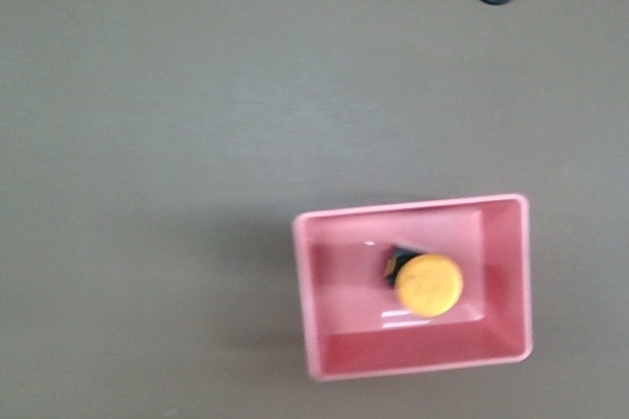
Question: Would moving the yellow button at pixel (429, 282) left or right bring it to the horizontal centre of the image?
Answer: left

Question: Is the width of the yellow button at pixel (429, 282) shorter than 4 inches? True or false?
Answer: True.

